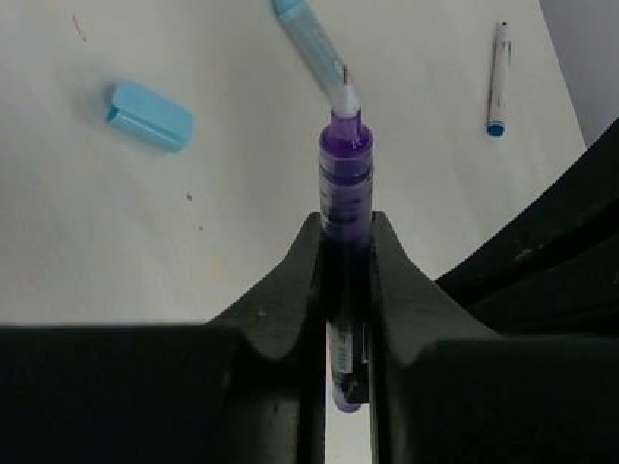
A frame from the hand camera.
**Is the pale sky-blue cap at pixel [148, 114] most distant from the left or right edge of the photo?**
right

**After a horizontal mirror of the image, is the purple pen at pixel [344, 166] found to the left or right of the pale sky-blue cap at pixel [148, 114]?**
left

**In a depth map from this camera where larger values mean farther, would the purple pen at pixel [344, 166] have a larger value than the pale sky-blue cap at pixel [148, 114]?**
no

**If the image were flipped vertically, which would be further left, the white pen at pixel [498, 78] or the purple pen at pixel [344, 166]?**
the purple pen

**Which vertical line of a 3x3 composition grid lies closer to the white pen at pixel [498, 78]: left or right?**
right

